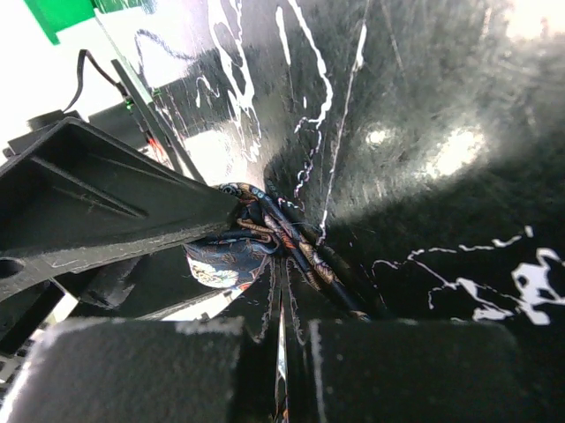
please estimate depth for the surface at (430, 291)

7.2 centimeters

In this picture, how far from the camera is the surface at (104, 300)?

17.6 centimeters

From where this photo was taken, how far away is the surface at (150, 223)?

13.1 centimeters

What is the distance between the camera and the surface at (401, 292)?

8.3 centimeters

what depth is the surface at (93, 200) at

13.5 centimeters

